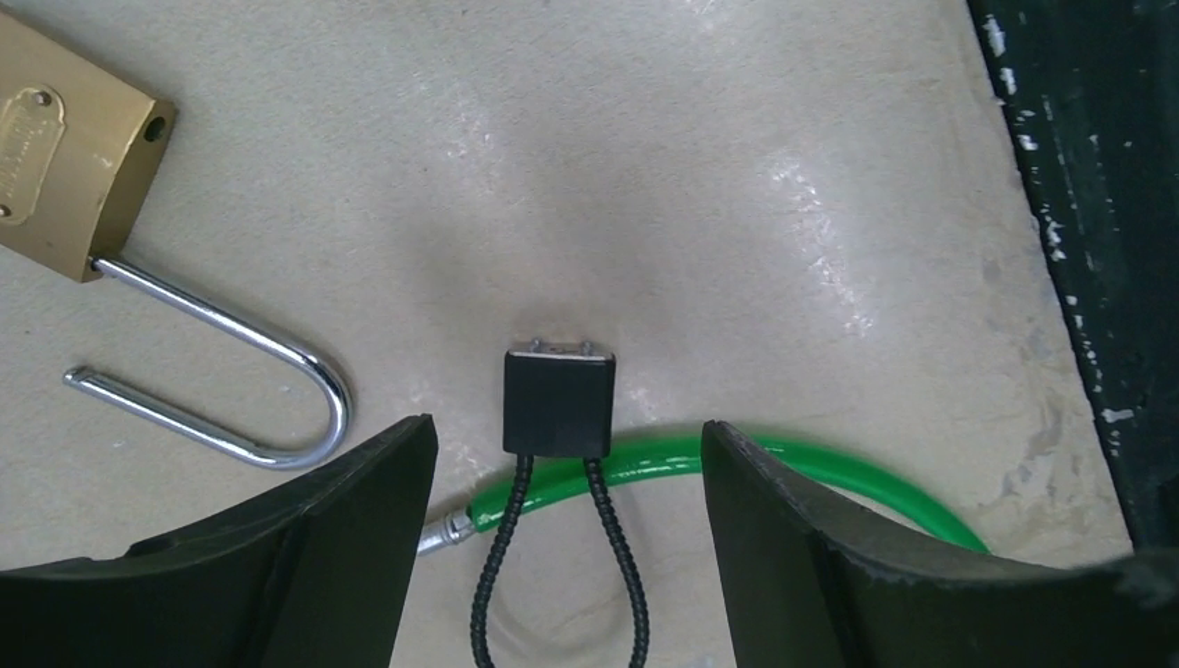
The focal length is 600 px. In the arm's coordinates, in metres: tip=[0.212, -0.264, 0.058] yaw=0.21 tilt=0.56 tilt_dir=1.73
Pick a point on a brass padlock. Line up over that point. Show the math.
Brass padlock: pixel (84, 124)
Where the gripper would land: (567, 393)
Offset right in the picture ≈ -0.121 m
Offset up in the picture ≈ 0.073 m
Picture right, in the arm's axes = (cos(yaw), sin(yaw)) = (cos(0.21), sin(0.21)) = (0.978, 0.208)
Picture up, in the arm's axes = (-sin(yaw), cos(yaw)) = (-0.208, 0.978)
Move = offset right · picture right + offset up · picture up = -0.121 · (0.978, 0.208) + 0.073 · (-0.208, 0.978) = (-0.134, 0.046) m
Goal = tip + move = (0.212, -0.264) + (-0.134, 0.046) = (0.078, -0.218) m
Distance to move = √((-0.134)² + 0.046²) = 0.142 m
Lined up to begin with (within 0.02 m)? 0.142 ≥ 0.02, so no
